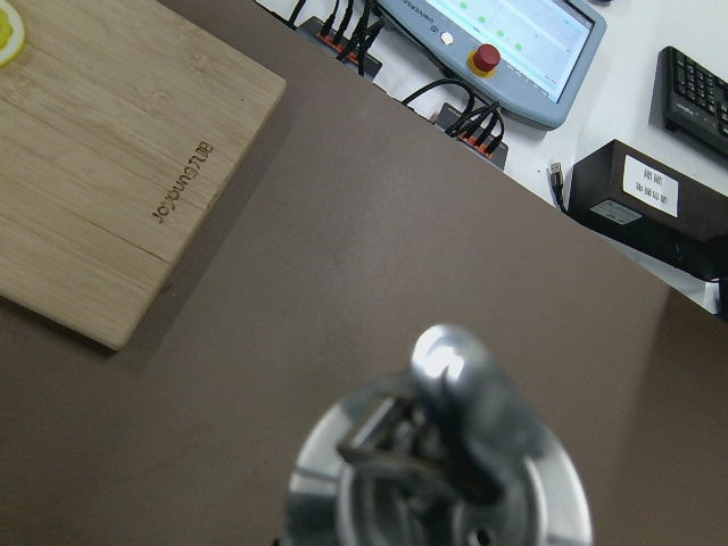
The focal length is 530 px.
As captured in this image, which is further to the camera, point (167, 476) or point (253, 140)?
point (253, 140)

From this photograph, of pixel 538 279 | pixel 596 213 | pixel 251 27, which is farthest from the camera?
pixel 596 213

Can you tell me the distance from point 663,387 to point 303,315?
344 millimetres

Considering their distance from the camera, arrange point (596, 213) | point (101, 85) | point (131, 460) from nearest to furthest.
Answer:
point (131, 460) < point (101, 85) < point (596, 213)

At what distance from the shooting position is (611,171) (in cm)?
58.5

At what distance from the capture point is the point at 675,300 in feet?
1.696

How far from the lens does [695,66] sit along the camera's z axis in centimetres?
76.7

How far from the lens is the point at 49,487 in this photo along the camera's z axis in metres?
0.309

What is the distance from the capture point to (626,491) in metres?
0.442

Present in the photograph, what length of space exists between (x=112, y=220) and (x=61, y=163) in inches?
1.94

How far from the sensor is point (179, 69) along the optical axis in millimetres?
387

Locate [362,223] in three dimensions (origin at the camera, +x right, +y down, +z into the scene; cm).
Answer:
(-0.2, -3.9, 42.4)

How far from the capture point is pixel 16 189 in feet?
1.082

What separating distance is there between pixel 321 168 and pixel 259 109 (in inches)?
2.55

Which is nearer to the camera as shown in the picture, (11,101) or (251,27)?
(11,101)

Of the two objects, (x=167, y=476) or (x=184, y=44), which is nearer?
(x=167, y=476)

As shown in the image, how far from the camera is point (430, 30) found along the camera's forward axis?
0.594 meters

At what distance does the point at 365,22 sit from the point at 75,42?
0.902 feet

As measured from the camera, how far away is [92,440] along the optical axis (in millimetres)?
323

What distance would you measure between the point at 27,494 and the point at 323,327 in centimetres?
20.7

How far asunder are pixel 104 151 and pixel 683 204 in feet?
1.980

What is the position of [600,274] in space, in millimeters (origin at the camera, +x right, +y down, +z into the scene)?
(220, 3, 493)

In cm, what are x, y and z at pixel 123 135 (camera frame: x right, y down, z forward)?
(-16.6, -9.3, 36.1)
